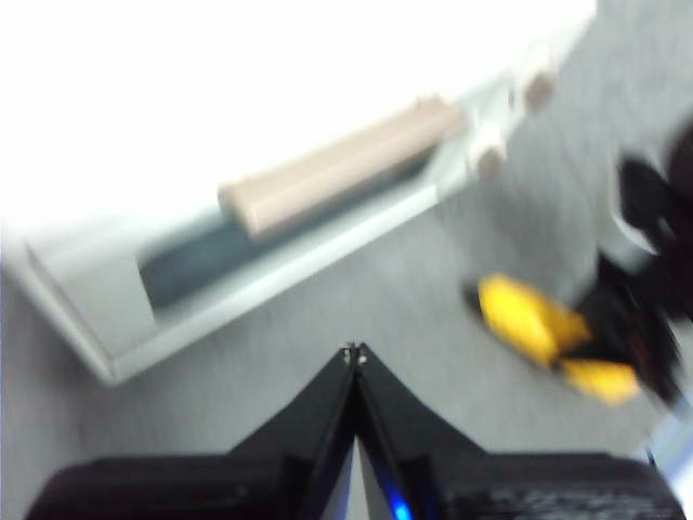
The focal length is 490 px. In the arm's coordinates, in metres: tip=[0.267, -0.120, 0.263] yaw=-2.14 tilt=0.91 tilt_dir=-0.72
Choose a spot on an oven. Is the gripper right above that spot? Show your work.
Oven: pixel (326, 249)
Spot straight below the gripper: (290, 493)
Offset right in the image ≈ 0.014 m
Offset up in the image ≈ 0.165 m
Image right, in the arm's axes = (cos(yaw), sin(yaw)) = (cos(-2.14), sin(-2.14)) = (-0.539, -0.842)
Image up, in the arm's axes = (-sin(yaw), cos(yaw)) = (0.842, -0.539)
Move = offset right × image right + offset up × image up = 0.014 × (-0.539, -0.842) + 0.165 × (0.842, -0.539) = (0.131, -0.101) m
Goal = tip + move = (0.267, -0.120) + (0.131, -0.101) = (0.398, -0.221) m
Length of the move = √(0.131² + (-0.101)²) = 0.165 m
Lined up (within 0.02 m)? 0.165 ≥ 0.02, so no
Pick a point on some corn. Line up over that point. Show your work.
Corn: pixel (520, 314)
Spot straight below the gripper: (290, 493)
Offset right in the image ≈ 0.174 m
Offset up in the image ≈ 0.128 m
Image right, in the arm's axes = (cos(yaw), sin(yaw)) = (cos(-2.14), sin(-2.14)) = (-0.539, -0.842)
Image up, in the arm's axes = (-sin(yaw), cos(yaw)) = (0.842, -0.539)
Move = offset right × image right + offset up × image up = 0.174 × (-0.539, -0.842) + 0.128 × (0.842, -0.539) = (0.014, -0.215) m
Goal = tip + move = (0.267, -0.120) + (0.014, -0.215) = (0.281, -0.335) m
Length of the move = √(0.014² + (-0.215)²) = 0.215 m
Lined up already (within 0.02 m)? 0.215 ≥ 0.02, so no
